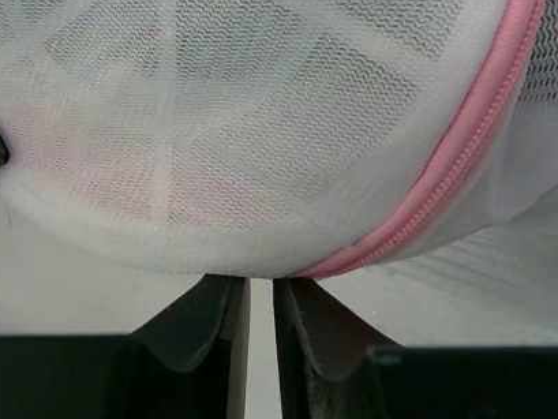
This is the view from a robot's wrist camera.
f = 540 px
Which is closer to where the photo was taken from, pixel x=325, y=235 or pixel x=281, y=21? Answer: pixel x=281, y=21
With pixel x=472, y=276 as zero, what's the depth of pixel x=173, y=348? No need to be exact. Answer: -12 cm
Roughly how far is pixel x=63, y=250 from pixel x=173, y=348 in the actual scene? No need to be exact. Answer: 32 cm
